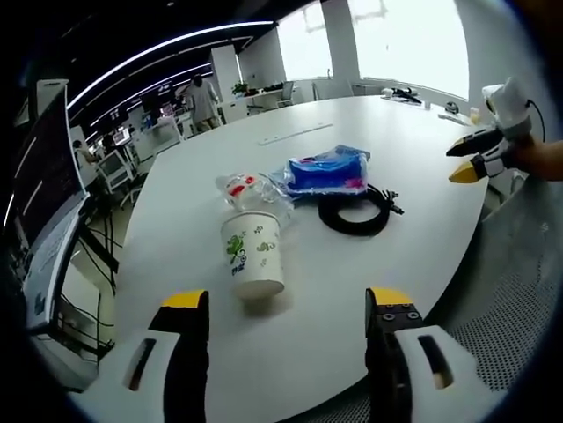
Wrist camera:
Input: How far off is pixel [318, 62] from whoever took this picture? Answer in cm.
Output: 284.8
Input: How far off is pixel [266, 107] from whoever took this picture? Answer in cm.
Output: 331.9
Input: How far off is the white desk located at [369, 131] from whoever took this picture? Answer in cm.
Output: 54.0
Input: How far off is pixel [380, 239] from whoever took this picture? Answer in cm.
Output: 22.4
Input: How far off is the paper cup located at [252, 254] from whoever took this picture? Answer in cm.
Output: 17.0
Input: How far off is the blue packet located at [328, 170] from whoever took this picture? Answer in cm.
Output: 29.7
